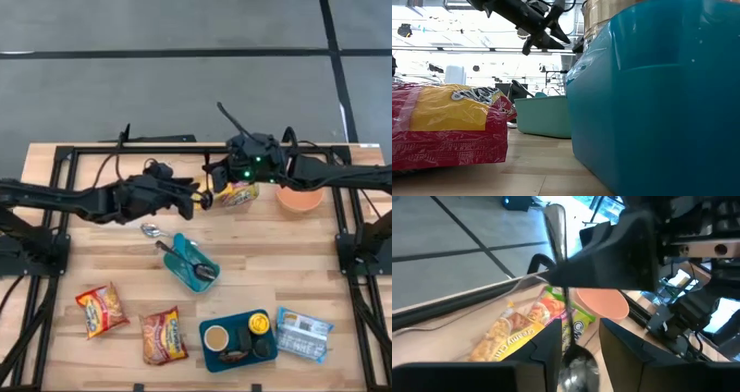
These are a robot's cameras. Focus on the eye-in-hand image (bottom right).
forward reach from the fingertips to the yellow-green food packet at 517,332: 0.14 metres
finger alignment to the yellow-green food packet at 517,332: 0.09 metres to the left / 0.09 metres down
